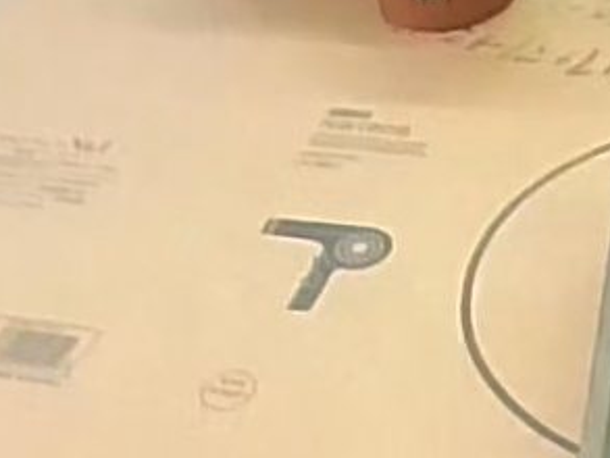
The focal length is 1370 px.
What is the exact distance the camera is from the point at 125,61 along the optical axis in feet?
2.61

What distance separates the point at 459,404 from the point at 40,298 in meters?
0.21

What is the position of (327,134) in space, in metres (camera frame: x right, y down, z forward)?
(0.012, -0.047, 0.695)

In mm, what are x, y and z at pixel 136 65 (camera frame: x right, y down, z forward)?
(-90, -90, 789)

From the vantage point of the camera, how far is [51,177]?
0.71 meters

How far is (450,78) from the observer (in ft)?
2.36

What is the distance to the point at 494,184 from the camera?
641 millimetres

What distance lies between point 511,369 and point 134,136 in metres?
0.28

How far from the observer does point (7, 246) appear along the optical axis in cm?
67.4

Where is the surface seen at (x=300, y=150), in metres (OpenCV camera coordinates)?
(-0.001, -0.038, 0.688)

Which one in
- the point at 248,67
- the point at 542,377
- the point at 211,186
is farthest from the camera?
the point at 248,67

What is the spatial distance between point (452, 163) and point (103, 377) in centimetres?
19.4

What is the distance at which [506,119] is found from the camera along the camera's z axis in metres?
0.68

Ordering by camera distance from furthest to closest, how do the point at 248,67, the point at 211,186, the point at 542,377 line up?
the point at 248,67, the point at 211,186, the point at 542,377

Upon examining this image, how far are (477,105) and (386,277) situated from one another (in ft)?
0.44

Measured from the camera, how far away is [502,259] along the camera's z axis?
23.36 inches

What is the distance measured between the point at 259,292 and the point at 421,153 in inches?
4.67

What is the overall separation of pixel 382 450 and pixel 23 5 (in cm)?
45.6

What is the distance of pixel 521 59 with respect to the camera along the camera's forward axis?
72.0 cm

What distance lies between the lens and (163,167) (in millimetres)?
704

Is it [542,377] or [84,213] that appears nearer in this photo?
[542,377]

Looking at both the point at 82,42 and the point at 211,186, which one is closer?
the point at 211,186
